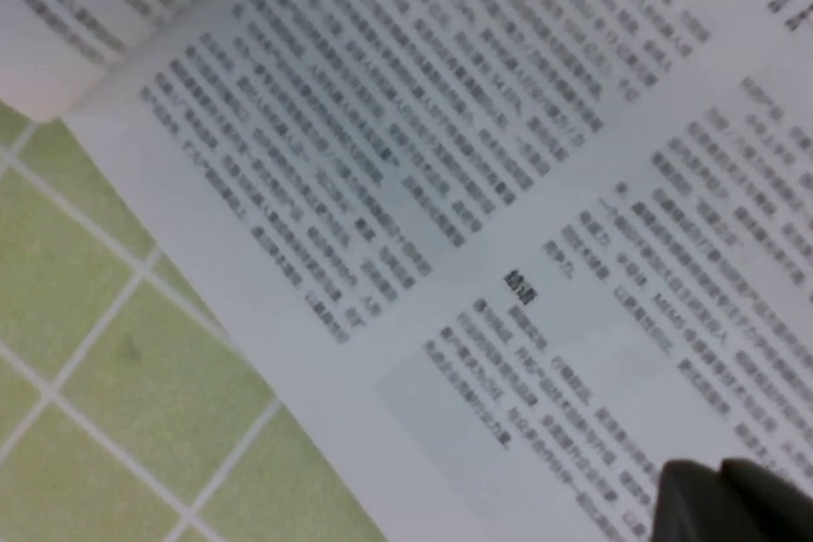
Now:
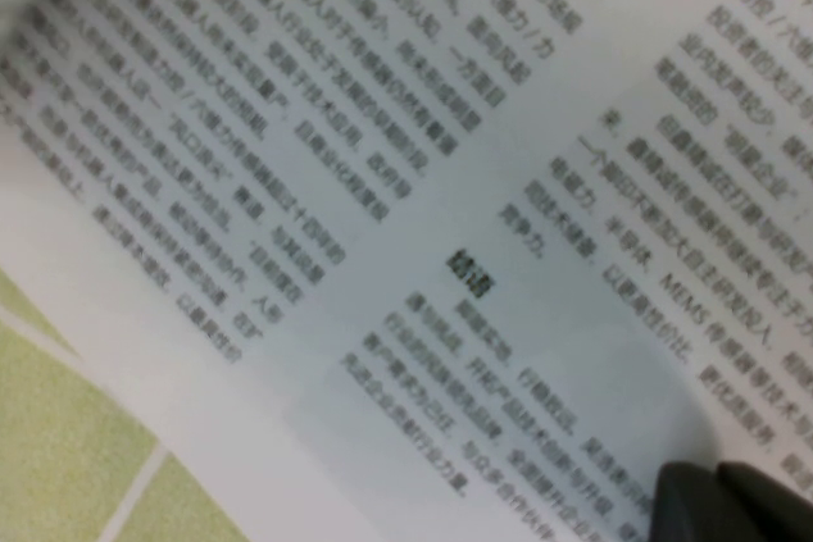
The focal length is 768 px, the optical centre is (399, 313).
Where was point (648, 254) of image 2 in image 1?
[644, 279]
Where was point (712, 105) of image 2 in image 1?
[688, 184]
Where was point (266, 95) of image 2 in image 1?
[384, 158]
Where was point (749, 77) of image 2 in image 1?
[713, 167]
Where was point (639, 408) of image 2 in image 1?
[635, 386]
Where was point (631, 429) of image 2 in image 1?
[630, 402]
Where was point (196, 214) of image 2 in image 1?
[326, 235]
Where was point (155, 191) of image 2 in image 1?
[298, 218]
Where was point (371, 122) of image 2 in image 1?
[456, 179]
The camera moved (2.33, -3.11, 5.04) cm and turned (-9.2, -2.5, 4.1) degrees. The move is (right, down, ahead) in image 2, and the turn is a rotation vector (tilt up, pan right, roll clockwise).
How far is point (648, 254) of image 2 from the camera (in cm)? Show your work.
Match in image 1: (644, 279)
Lens distortion: small
Corrected for the turn = (644, 279) rotated by (9.2, 2.5, -4.1) degrees = (680, 133)
Disparity in y = 133 − 254 = -121 px
Pixels from centre = 133 − 313 = -180 px
Depth = (focal length × move down − pixels from centre × move ahead) ÷ disparity = (768 × (-3.11) − (-180) × 5.04) ÷ (-121) = (-2388.48 − (-907.2)) ÷ (-121) = -1481.28 ÷ (-121) = 12.2 cm
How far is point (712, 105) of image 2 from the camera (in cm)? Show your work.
Match in image 1: (688, 184)
Lens distortion: small
Corrected for the turn = (688, 184) rotated by (9.2, 2.5, -4.1) degrees = (725, 26)
Disparity in y = 26 − 105 = -79 px
Pixels from centre = 26 − 313 = -287 px
Depth = (focal length × move down − pixels from centre × move ahead) ÷ disparity = (768 × (-3.11) − (-287) × 5.04) ÷ (-79) = (-2388.48 − (-1446.48)) ÷ (-79) = -942 ÷ (-79) = 11.9 cm
